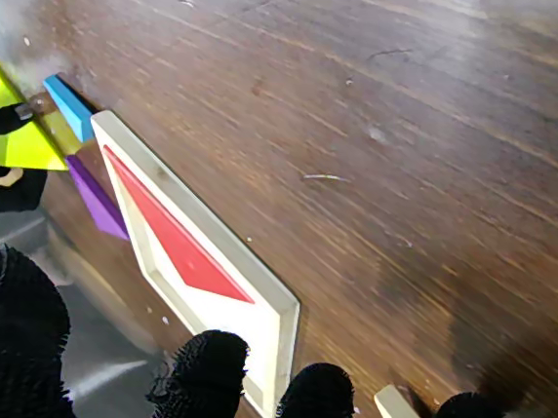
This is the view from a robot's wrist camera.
depth at pixel (332, 271) ... 7.8 in.
depth to pixel (150, 97) ... 10.1 in.
relative depth pixel (92, 101) wrt pixel (232, 50) ... 5.9 in.
more distant of pixel (7, 182) / pixel (522, 413) ... Pixel (7, 182).
pixel (368, 278) distance from viewpoint ... 7.1 in.
